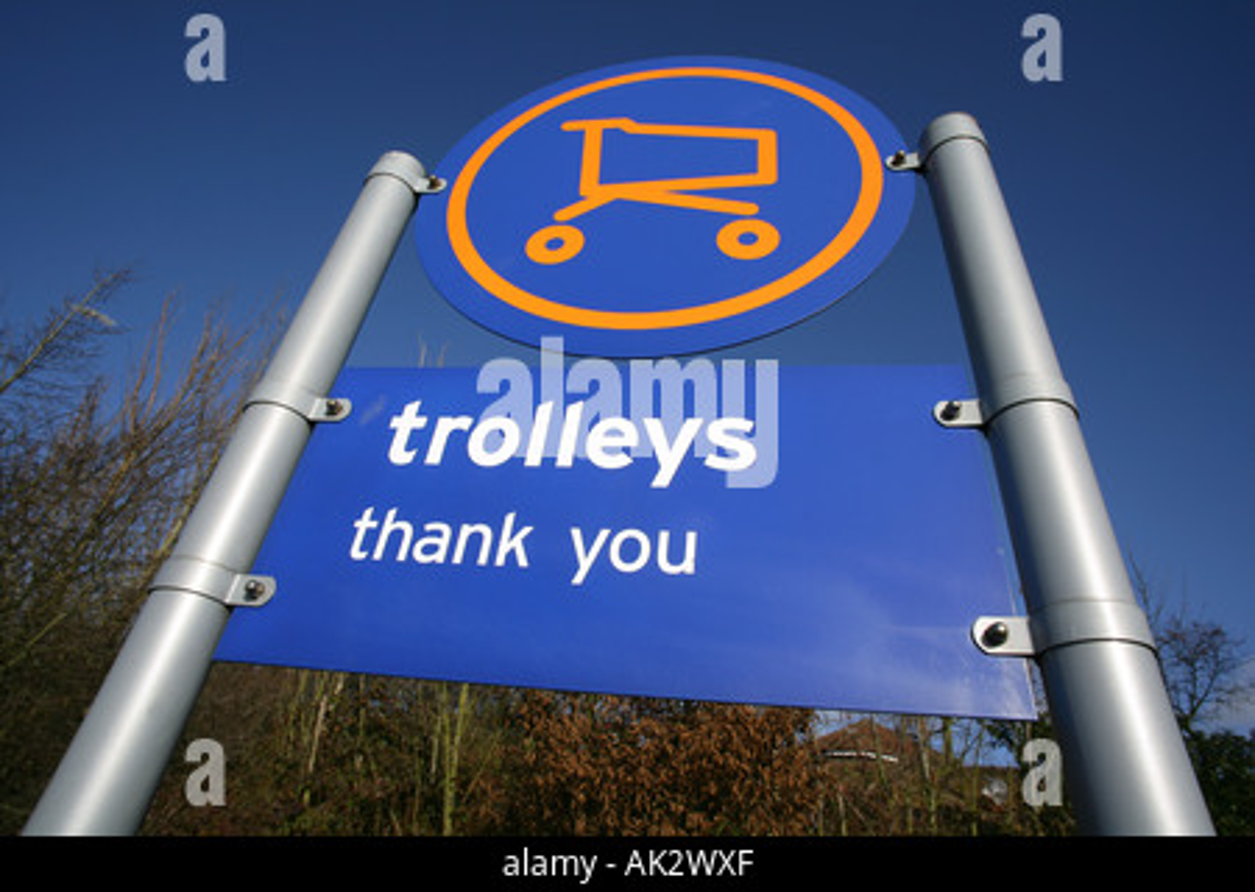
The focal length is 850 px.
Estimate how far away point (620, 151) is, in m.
1.108
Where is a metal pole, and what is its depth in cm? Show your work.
Pixel: (1058, 517)
Endpoints: (946, 115), (1147, 834)
Apparent size = √((1147 − 946)² + (834 − 115)²) = 747 px
Physical size ≈ 57.7 cm
Distance = focal length × physical size / apparent size = 850 × 57.7 / 747 = 65.7 cm
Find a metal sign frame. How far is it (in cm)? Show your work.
Pixel: (1013, 425)
Endpoints: (177, 550), (1097, 508)
Apparent size = √((1097 − 177)² + (550 − 508)²) = 921 px
Physical size ≈ 77.1 cm
Distance = focal length × physical size / apparent size = 850 × 77.1 / 921 = 71.2 cm
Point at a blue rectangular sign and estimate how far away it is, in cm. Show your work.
Pixel: (648, 539)
Endpoints: (274, 522), (1005, 556)
Apparent size = √((1005 − 274)² + (556 − 522)²) = 732 px
Physical size ≈ 66.9 cm
Distance = focal length × physical size / apparent size = 850 × 66.9 / 732 = 77.7 cm
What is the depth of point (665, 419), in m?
0.848
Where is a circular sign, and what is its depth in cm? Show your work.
Pixel: (667, 204)
Endpoints: (416, 238), (907, 177)
Apparent size = √((907 − 416)² + (238 − 177)²) = 495 px
Physical size ≈ 60.7 cm
Distance = focal length × physical size / apparent size = 850 × 60.7 / 495 = 104.2 cm
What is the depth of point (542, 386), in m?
0.895
